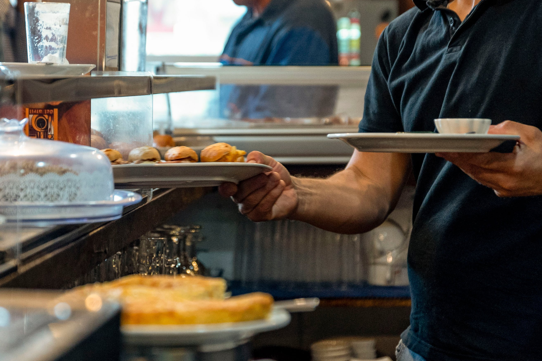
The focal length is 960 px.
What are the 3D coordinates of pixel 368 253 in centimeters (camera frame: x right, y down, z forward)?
(34, 26, 342)

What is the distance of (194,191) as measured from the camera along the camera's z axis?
2607 millimetres

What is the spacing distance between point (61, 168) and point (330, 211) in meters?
0.84

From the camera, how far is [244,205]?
6.62 feet

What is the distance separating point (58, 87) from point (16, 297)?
427mm

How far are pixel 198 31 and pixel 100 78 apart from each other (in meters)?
5.08

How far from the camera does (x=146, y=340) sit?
0.97 meters

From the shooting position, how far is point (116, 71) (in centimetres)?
202

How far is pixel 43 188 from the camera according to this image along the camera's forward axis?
1323 mm

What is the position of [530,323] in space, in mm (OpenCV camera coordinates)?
(478, 264, 1814)

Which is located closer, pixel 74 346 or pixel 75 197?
pixel 74 346

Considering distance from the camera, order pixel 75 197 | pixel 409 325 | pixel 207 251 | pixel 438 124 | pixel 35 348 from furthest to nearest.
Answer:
pixel 207 251 > pixel 409 325 > pixel 438 124 > pixel 75 197 > pixel 35 348

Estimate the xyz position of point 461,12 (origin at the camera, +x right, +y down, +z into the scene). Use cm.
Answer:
(40, -35, 204)

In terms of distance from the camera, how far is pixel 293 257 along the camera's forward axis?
346 centimetres

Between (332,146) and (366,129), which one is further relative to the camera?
(332,146)

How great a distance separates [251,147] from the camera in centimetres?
315

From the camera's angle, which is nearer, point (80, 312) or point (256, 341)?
point (80, 312)

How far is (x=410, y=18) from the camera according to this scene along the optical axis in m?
2.15

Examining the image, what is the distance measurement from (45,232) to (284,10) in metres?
2.79

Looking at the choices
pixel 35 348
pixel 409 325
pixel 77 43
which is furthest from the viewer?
pixel 409 325

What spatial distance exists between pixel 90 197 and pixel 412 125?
864mm

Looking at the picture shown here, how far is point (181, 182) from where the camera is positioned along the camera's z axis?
1.76 meters

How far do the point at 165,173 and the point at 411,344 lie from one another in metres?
0.65
